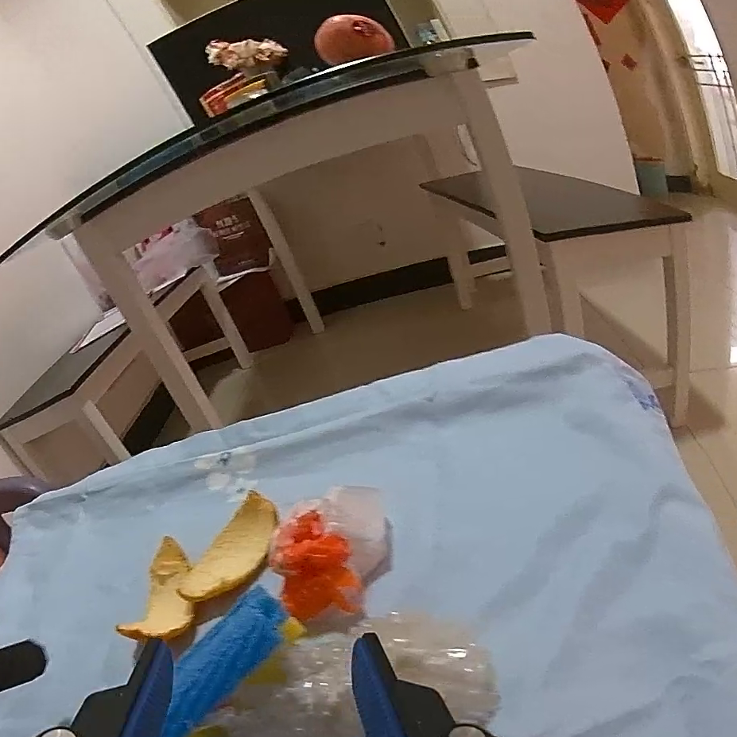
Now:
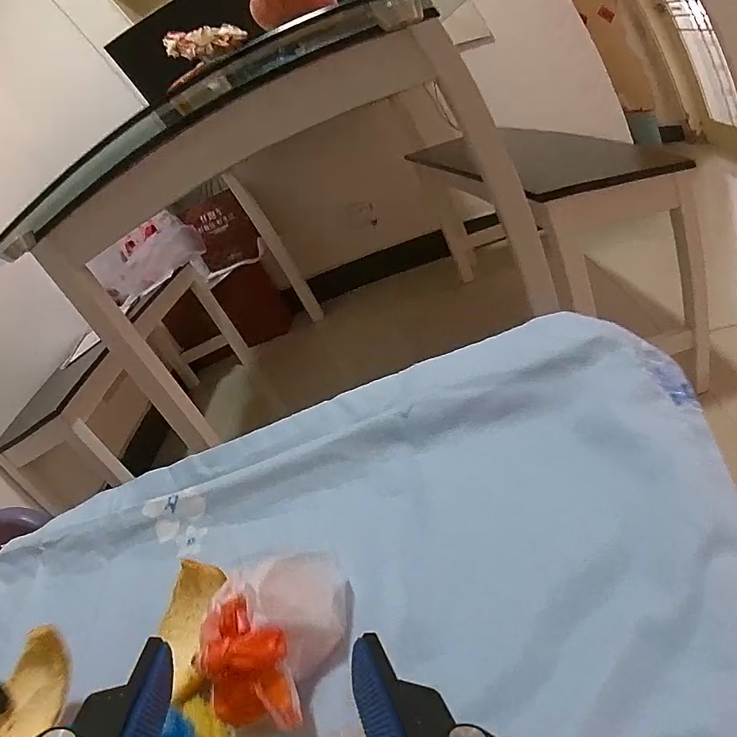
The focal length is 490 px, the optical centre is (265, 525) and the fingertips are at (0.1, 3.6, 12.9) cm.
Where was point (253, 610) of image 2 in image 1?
[325, 520]
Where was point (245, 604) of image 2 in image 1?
[317, 516]
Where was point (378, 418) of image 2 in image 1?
[409, 401]
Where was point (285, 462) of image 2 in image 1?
[329, 429]
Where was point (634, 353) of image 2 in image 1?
[612, 368]
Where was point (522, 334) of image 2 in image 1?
[525, 347]
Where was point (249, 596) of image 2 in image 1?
[320, 511]
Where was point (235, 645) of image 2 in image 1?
[313, 544]
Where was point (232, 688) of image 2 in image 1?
[303, 582]
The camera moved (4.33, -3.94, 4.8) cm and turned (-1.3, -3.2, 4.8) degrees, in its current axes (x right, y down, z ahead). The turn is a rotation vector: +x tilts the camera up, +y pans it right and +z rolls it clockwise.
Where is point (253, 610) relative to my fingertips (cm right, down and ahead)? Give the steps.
In image 1: (325, 520)
Lens distortion: small
With the camera's turn undone = (325, 520) rotated by (1.3, 3.2, -4.8) degrees = (352, 503)
Parallax in y = 503 - 610 = -107 px
Pixels from centre = 503 - 525 = -22 px
Depth = (focal length · move down - pixels from centre · move ahead) / parallax = (490 · (-3.94) - (-22) · 4.8) / (-107) = (-1930.6 - (-105.6)) / (-107) = -1825 / (-107) = 17.1 cm
Right of the camera = (x - centre x) · depth / focal length = (253 - 265) · 17.1 / 490 = -0.4 cm
Down from the camera = (y - centre y) · depth / focal length = (610 - 525) · 17.1 / 490 = 3.0 cm
From the fingertips = (right, down, depth) - fingertips = (-0.4, 3.0, 17.1) - (0.1, 3.6, 12.9) = (-0.5, -0.6, 4.2) cm
Between the fingers? no
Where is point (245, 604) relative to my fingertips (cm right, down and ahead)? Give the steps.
In image 1: (317, 516)
Lens distortion: small
With the camera's turn undone = (317, 516) rotated by (1.3, 3.2, -4.8) degrees = (343, 499)
Parallax in y = 499 - 604 = -105 px
Pixels from centre = 499 - 525 = -26 px
Depth = (focal length · move down - pixels from centre · move ahead) / parallax = (490 · (-3.94) - (-26) · 4.8) / (-105) = (-1930.6 - (-124.8)) / (-105) = -1805.8 / (-105) = 17.2 cm
Right of the camera = (x - centre x) · depth / focal length = (245 - 265) · 17.2 / 490 = -0.7 cm
Down from the camera = (y - centre y) · depth / focal length = (604 - 525) · 17.2 / 490 = 2.8 cm
From the fingertips = (right, down, depth) - fingertips = (-0.7, 2.8, 17.2) - (0.1, 3.6, 12.9) = (-0.8, -0.8, 4.3) cm
Between the fingers? no
